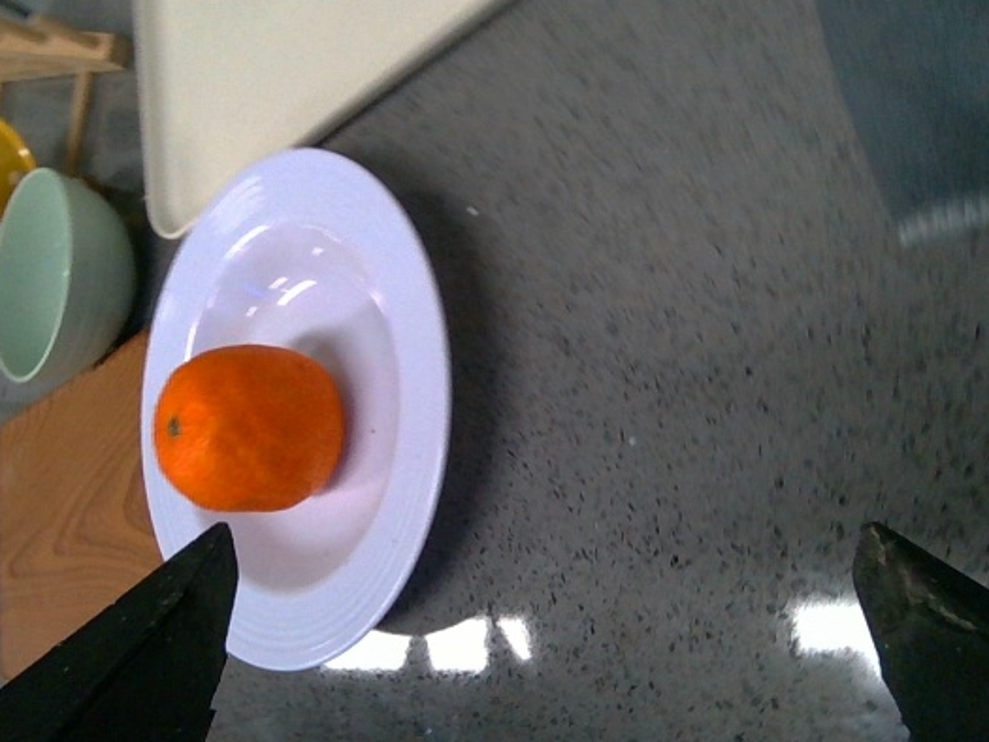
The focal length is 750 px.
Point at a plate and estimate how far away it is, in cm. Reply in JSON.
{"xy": [306, 260], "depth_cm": 32.2}
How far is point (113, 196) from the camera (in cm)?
49.2
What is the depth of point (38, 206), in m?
0.453
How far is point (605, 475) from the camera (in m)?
0.229
